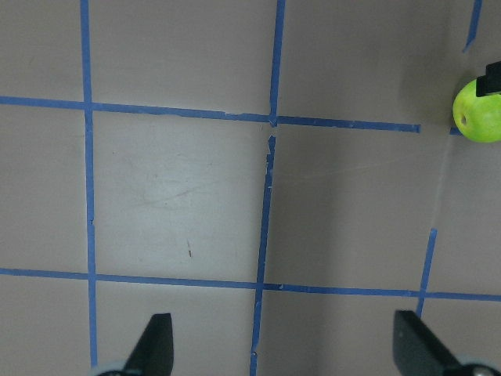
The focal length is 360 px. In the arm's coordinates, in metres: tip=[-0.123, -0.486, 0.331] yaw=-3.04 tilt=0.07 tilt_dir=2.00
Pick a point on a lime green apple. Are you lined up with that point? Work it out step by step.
Lime green apple: at (477, 113)
Spot straight below the gripper: (257, 186)
Offset right in the image: about 0.253 m
Offset up in the image: about 0.090 m
Image right, in the arm's axes = (cos(yaw), sin(yaw)) = (cos(-3.04), sin(-3.04)) = (-0.995, -0.101)
Image up, in the arm's axes = (-sin(yaw), cos(yaw)) = (0.101, -0.995)
Move = offset right * image right + offset up * image up = 0.253 * (-0.995, -0.101) + 0.090 * (0.101, -0.995) = (-0.243, -0.115) m
Goal = tip + move = (-0.123, -0.486) + (-0.243, -0.115) = (-0.366, -0.601) m
Length of the move = sqrt((-0.243)^2 + (-0.115)^2) = 0.269 m
Lined up (within 0.02 m)? 0.269 >= 0.02, so no
